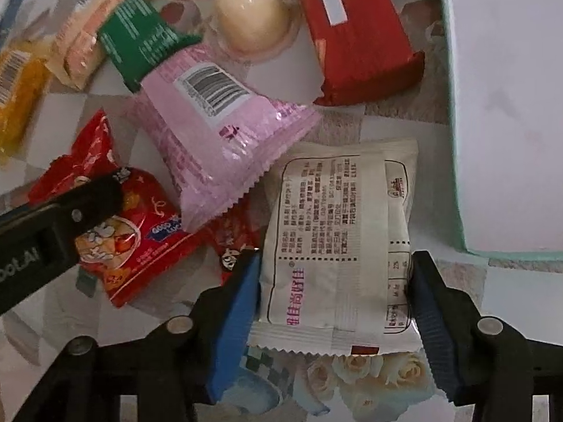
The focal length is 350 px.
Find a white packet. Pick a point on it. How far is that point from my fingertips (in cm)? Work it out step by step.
Where the fingertips would meet: at (333, 262), depth ≈ 12.9 cm
White packet: at (338, 297), depth ≈ 10.5 cm
Ahead = object depth - fingertip depth = 10.5 - 12.9 = -2.4 cm
Right of the fingertips ≈ 0.1 cm
Down from the fingertips ≈ 0.5 cm
Distance = √(ahead² + right² + down²) = √((-2.4)² + 0.1² + 0.5²) = 2.5 cm
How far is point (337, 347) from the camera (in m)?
0.104
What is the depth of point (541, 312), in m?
0.130
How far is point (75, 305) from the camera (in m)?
0.173
